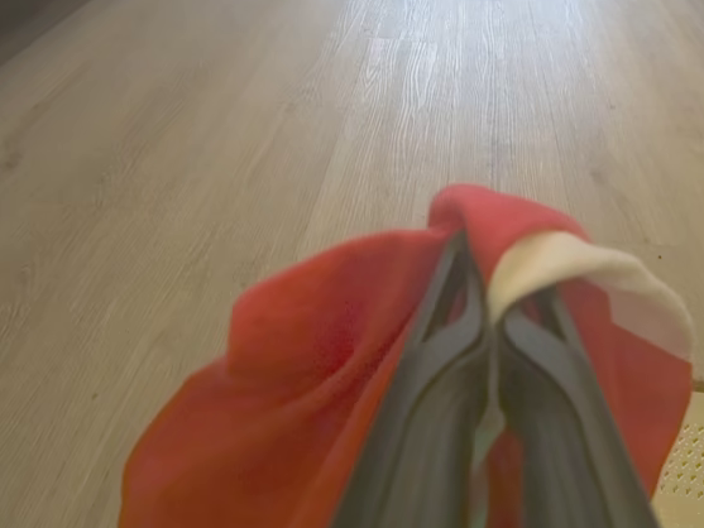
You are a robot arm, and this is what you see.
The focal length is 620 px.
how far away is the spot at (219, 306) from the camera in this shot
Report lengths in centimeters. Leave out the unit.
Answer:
80.2
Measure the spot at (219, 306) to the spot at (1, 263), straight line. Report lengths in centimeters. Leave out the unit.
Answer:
28.4
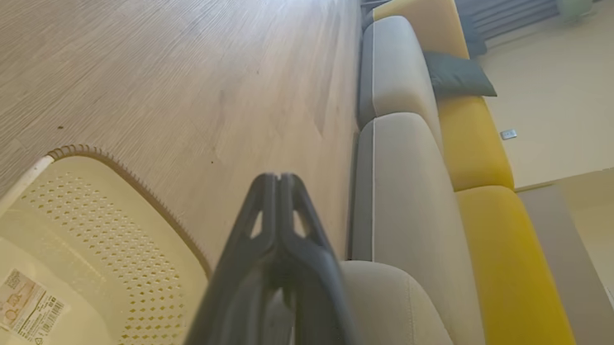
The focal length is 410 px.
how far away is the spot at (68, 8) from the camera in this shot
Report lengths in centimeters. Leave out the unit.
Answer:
61.8
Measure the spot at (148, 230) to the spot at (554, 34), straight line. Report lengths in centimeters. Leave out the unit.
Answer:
416.1
